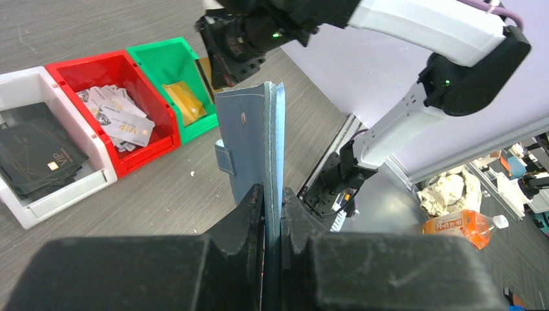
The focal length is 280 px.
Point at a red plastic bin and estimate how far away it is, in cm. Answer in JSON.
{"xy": [109, 68], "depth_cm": 46.1}
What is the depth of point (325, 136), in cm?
78.4
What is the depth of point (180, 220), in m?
0.47
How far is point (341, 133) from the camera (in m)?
0.83
